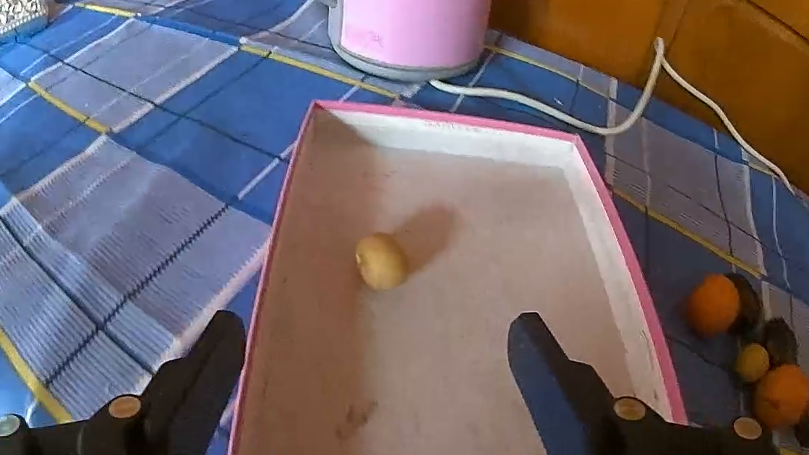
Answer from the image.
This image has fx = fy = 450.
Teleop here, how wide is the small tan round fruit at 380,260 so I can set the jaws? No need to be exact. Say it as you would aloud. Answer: twenty-three millimetres
